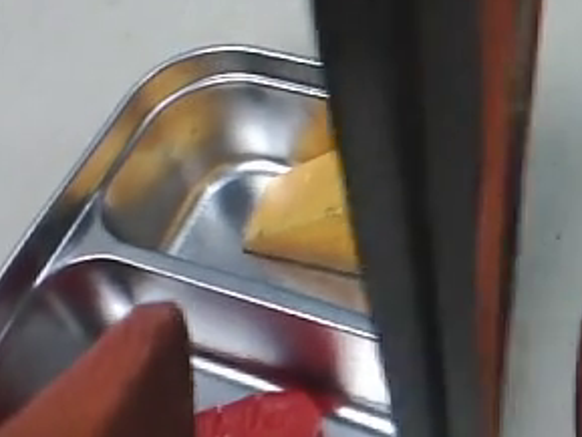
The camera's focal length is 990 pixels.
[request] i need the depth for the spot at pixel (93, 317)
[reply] The depth of the spot at pixel (93, 317) is 36.8 centimetres.
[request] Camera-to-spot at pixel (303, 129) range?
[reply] In camera coordinates, the spot at pixel (303, 129) has a depth of 38.9 centimetres.
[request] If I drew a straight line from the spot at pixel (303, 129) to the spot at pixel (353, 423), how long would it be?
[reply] The spot at pixel (303, 129) and the spot at pixel (353, 423) are 11.3 centimetres apart.
